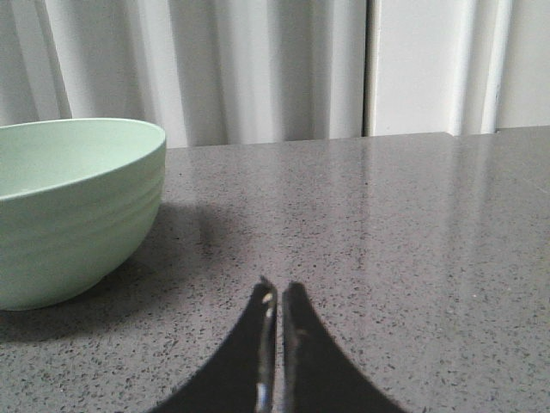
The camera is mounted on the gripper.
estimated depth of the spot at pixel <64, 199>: 217 millimeters
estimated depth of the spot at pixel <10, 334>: 256 millimeters
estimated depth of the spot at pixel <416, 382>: 209 millimeters
